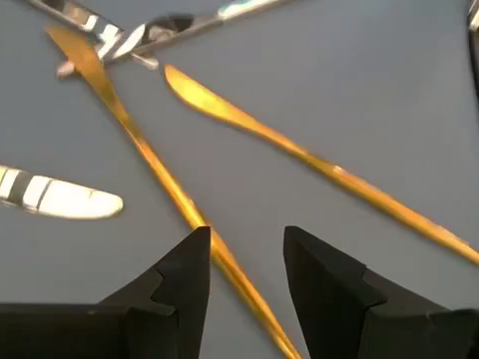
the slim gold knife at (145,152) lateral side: Left.
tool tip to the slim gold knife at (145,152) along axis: 2.6 in.
